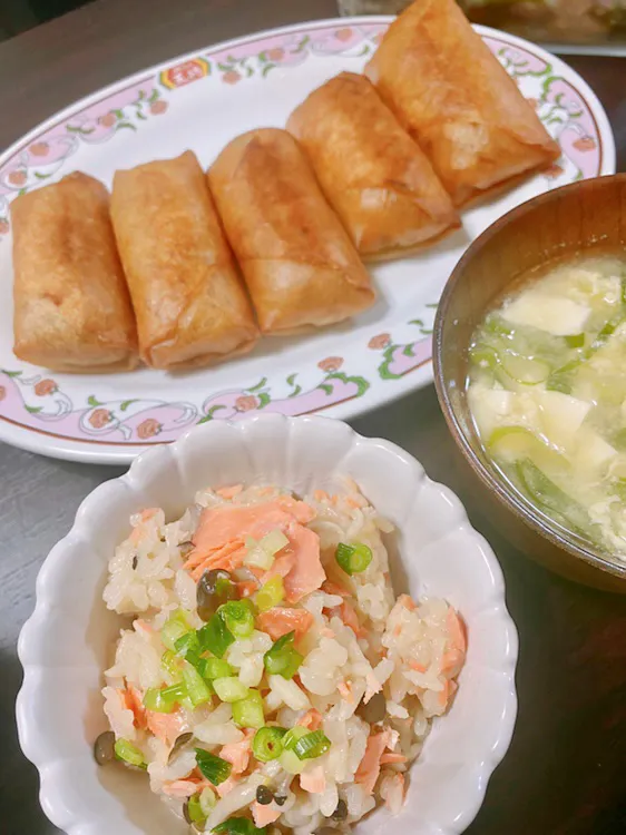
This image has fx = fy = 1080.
depth to the fried spring roll near (x=178, y=265)	44.6 centimeters
depth to the shredded salmon piece near (x=256, y=524)	31.3 centimeters
depth to the spot at pixel (x=558, y=709)	33.7 centimeters
depth to the spot at pixel (x=198, y=708)	29.0 centimeters
depth to the spot at pixel (x=260, y=239)	45.1 centimeters
depth to the spot at pixel (x=521, y=601)	35.4 centimeters
est. distance the spot at pixel (x=198, y=708) to the fried spring roll near (x=178, y=265)	21.2 centimeters
